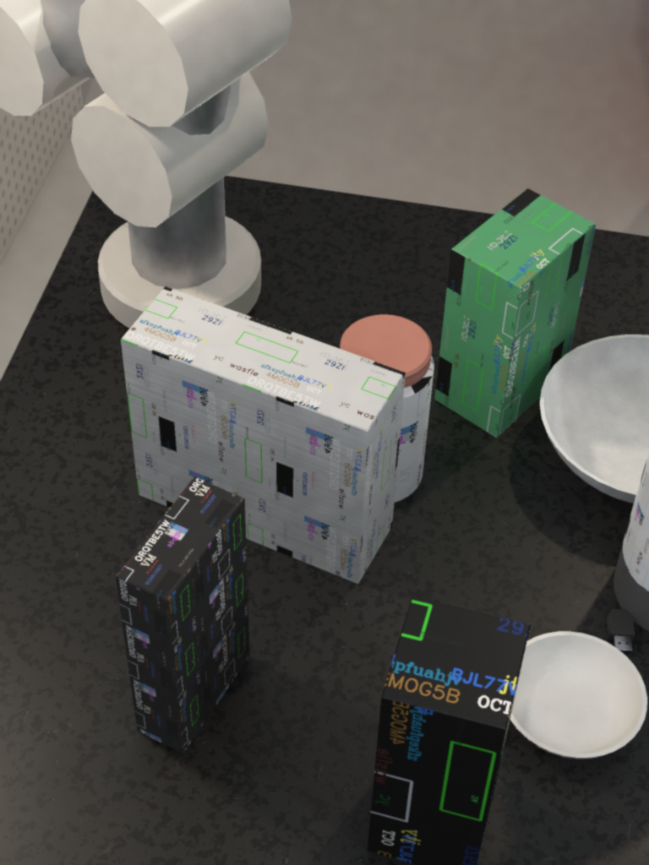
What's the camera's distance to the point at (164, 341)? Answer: about 39.6 in
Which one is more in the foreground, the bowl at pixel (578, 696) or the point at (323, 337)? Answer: the bowl at pixel (578, 696)
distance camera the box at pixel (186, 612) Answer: about 35.0 in
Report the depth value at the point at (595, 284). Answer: about 51.3 in
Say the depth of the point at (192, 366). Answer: about 39.1 in
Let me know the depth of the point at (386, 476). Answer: about 41.2 in
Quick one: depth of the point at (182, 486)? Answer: about 43.2 in
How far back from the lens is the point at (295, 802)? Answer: about 37.9 in
